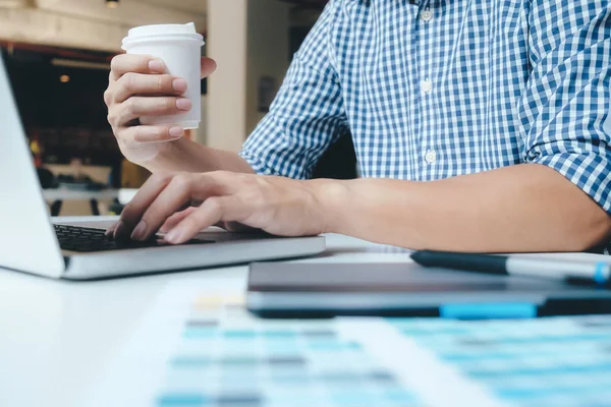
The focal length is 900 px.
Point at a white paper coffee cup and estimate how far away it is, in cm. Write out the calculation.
Position in the image: (175, 62)
Endpoints: (159, 24), (193, 127)
Span in the image = √((193 - 159)² + (127 - 24)²) = 108 px
Actual span ≈ 10.7 cm
Depth = focal length · actual span / span in the image = 900 · 10.7 / 108 = 89.2 cm
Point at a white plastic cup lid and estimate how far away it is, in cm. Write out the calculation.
Position in the image: (162, 34)
Endpoints: (123, 39), (200, 34)
Span in the image = √((200 - 123)² + (39 - 34)²) = 77 px
Actual span ≈ 7.5 cm
Depth = focal length · actual span / span in the image = 900 · 7.5 / 77 = 87.7 cm
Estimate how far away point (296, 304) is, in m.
0.57
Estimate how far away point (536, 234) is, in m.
0.85
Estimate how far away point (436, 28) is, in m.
1.18
